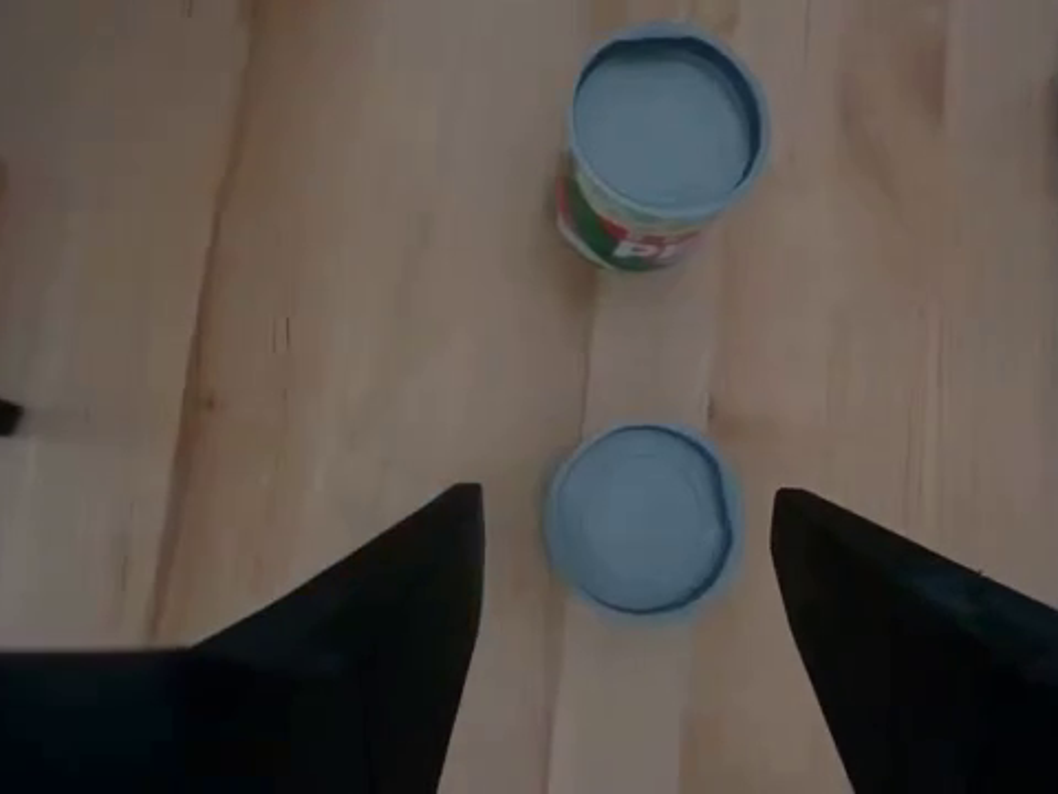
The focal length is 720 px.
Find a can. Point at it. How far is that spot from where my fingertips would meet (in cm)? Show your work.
Where the fingertips would meet: pixel (643, 529), depth ≈ 11.0 cm
Can: pixel (668, 109), depth ≈ 22.4 cm
Ahead = object depth − fingertip depth = 22.4 − 11.0 = 11.4 cm
Right of the fingertips ≈ 1.9 cm
Down from the fingertips ≈ -11.2 cm
Straight-line distance = √(ahead² + right² + down²) = √(11.4² + 1.9² + (-11.2)²) = 16.1 cm
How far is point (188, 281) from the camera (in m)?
0.246
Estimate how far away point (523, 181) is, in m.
0.267
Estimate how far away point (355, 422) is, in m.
0.249
